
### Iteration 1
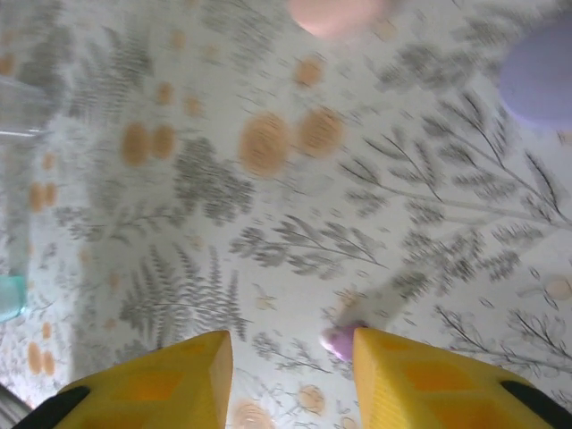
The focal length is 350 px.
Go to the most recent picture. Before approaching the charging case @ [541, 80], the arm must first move 92 mm right and 63 mm up.

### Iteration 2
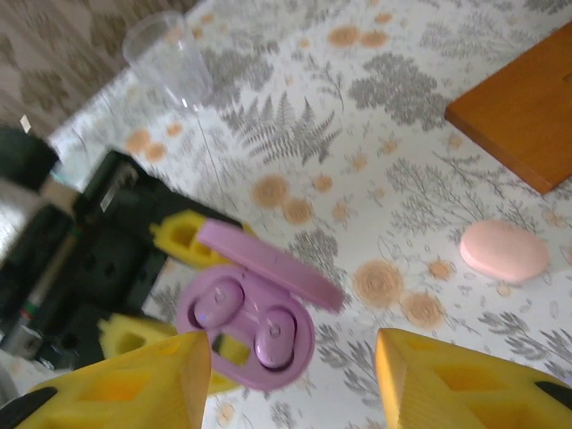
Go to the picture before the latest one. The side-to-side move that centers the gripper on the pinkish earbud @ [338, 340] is 26 mm right.
